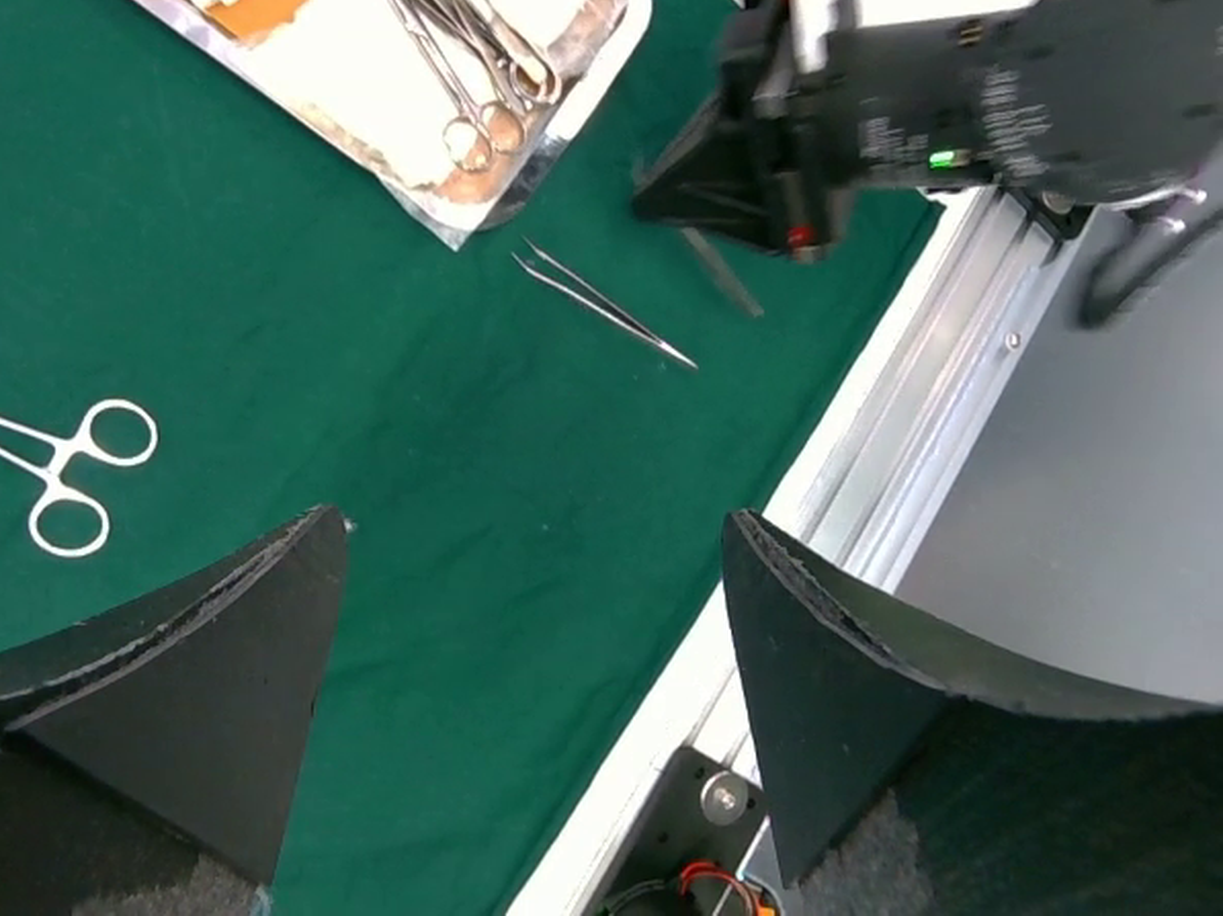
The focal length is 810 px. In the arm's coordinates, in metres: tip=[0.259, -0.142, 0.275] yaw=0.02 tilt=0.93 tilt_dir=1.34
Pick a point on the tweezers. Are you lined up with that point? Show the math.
Tweezers: pixel (588, 296)
Going straight down, the gripper lands at: (394, 469)
Error right in the image ≈ 0.101 m
Error up in the image ≈ 0.091 m
Image right, in the arm's axes = (cos(yaw), sin(yaw)) = (cos(0.02), sin(0.02)) = (1.000, 0.020)
Image up, in the arm's axes = (-sin(yaw), cos(yaw)) = (-0.020, 1.000)
Move = error right × image right + error up × image up = 0.101 × (1.000, 0.020) + 0.091 × (-0.020, 1.000) = (0.099, 0.093) m
New position = tip + move = (0.259, -0.142) + (0.099, 0.093) = (0.358, -0.049) m
Distance to move = √(0.099² + 0.093²) = 0.136 m
Lined up (within 0.02 m)? 0.136 ≥ 0.02, so no
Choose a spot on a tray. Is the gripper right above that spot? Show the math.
Tray: pixel (459, 207)
Going straight down, the gripper lands at: (394, 469)
Error right in the image ≈ 0.030 m
Error up in the image ≈ 0.128 m
Image right, in the arm's axes = (cos(yaw), sin(yaw)) = (cos(0.02), sin(0.02)) = (1.000, 0.020)
Image up, in the arm's axes = (-sin(yaw), cos(yaw)) = (-0.020, 1.000)
Move = error right × image right + error up × image up = 0.030 × (1.000, 0.020) + 0.128 × (-0.020, 1.000) = (0.027, 0.129) m
New position = tip + move = (0.259, -0.142) + (0.027, 0.129) = (0.286, -0.013) m
Distance to move = √(0.027² + 0.129²) = 0.132 m
Lined up (within 0.02 m)? 0.132 ≥ 0.02, so no
